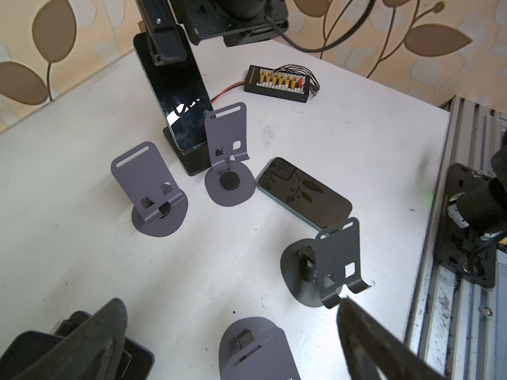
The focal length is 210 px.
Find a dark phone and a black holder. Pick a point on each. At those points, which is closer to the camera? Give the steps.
Dark phone: pixel (176, 82), depth ≈ 29.1 cm
Black holder: pixel (324, 252), depth ≈ 22.0 cm
Depths: 22.0 < 29.1
Closer: black holder
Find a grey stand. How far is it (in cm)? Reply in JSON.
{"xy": [143, 176], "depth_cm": 25.7}
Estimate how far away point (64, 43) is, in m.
0.435
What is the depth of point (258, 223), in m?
0.327
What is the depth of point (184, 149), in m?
0.308
